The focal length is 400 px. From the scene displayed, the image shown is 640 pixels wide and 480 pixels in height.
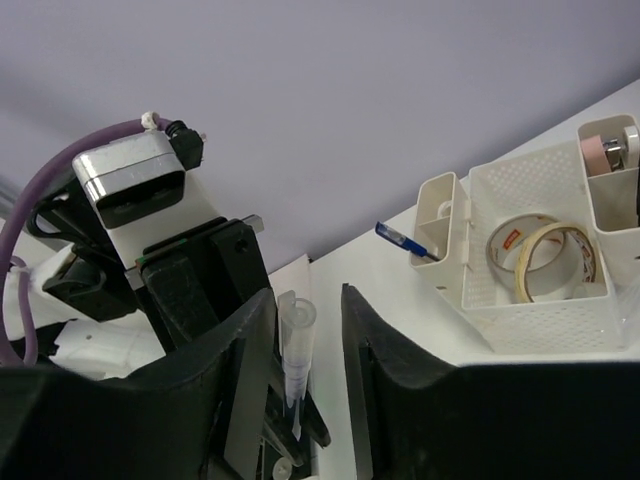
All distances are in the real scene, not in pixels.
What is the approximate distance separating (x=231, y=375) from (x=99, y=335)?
0.477 m

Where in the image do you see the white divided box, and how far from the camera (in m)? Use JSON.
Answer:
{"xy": [539, 320], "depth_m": 0.354}

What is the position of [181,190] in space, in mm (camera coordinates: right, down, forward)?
(-71, -27, 201)

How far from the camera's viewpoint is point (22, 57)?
0.500m

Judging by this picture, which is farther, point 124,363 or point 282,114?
point 282,114

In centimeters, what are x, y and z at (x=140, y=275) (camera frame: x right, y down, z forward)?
(-9.3, 1.7, 20.1)

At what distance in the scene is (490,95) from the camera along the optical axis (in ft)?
1.876

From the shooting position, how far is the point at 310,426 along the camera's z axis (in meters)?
0.199

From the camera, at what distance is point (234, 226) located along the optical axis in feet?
0.712

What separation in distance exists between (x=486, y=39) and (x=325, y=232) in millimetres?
390

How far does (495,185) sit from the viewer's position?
49.6 centimetres

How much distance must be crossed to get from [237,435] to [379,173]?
604 millimetres

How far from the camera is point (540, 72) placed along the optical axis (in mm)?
552

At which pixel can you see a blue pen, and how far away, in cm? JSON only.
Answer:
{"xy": [405, 240], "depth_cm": 40.4}

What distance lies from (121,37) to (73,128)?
0.161 m

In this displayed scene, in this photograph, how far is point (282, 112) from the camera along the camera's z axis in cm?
57.3

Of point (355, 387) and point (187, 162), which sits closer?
point (355, 387)

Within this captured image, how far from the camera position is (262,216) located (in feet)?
2.291
